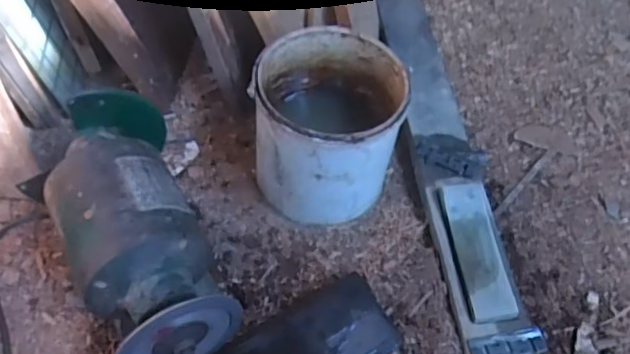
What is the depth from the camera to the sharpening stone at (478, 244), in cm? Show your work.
Edge pixels: (458, 183), (496, 321)
Actual span across the view ≈ 17.3 cm
Span in pixels = √((496 - 458)² + (321 - 183)²) = 143 px
Focal length ≈ 590 px
Depth = focal length · actual span / span in pixels = 590 · 17.3 / 143 = 71.4 cm
